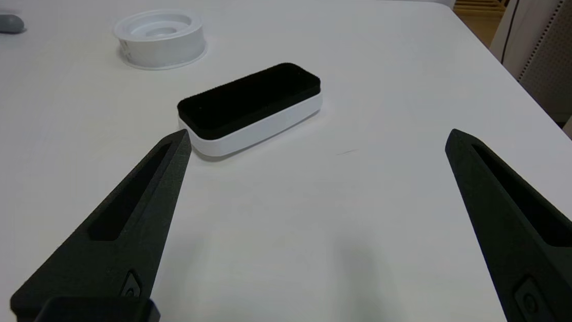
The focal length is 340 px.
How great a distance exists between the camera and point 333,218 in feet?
0.776

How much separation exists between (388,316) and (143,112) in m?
0.269

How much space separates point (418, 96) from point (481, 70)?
120 millimetres

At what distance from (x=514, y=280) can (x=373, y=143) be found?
20.7 centimetres

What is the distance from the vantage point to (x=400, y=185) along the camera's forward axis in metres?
0.262

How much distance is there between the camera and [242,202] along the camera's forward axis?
242mm

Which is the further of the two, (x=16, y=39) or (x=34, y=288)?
(x=16, y=39)

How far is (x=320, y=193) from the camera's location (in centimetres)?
25.2

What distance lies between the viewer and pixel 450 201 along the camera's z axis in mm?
254

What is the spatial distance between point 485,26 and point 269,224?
9.275 ft

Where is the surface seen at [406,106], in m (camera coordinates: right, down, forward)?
(0.121, -0.054, 0.340)

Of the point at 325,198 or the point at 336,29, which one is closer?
the point at 325,198

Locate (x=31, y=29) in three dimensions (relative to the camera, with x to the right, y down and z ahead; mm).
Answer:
(-383, -199, 446)

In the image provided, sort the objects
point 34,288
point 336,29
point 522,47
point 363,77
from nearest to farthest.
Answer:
point 34,288 < point 363,77 < point 336,29 < point 522,47

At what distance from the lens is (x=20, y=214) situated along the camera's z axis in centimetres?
21.9

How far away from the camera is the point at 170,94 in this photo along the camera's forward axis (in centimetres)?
33.3

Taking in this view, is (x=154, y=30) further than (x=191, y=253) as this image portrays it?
Yes

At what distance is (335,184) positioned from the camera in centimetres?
25.9

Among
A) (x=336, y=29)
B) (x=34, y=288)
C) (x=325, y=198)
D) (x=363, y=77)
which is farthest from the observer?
(x=336, y=29)

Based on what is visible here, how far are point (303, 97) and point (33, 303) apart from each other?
0.258 m

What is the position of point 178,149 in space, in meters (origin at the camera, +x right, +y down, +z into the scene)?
(-0.039, -0.004, 0.118)

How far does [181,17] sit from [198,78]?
0.352 feet

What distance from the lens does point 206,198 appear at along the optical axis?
0.243 meters
